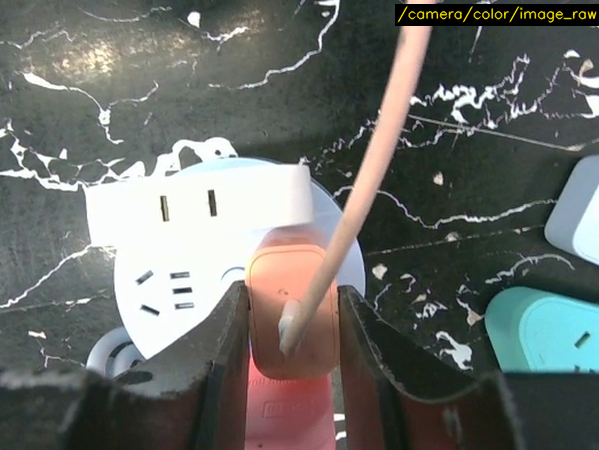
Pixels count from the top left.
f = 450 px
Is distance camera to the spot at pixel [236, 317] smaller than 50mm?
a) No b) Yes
a
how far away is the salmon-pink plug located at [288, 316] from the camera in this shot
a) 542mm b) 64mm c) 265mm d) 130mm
d
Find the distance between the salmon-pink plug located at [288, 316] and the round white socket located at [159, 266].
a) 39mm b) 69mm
b
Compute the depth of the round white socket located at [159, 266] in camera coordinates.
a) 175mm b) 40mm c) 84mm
a
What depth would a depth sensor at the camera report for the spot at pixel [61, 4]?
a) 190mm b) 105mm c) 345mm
a
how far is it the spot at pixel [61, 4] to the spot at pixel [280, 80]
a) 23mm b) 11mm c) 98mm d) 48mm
c
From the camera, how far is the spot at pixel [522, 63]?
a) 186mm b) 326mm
a
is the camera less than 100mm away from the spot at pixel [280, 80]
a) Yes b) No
b
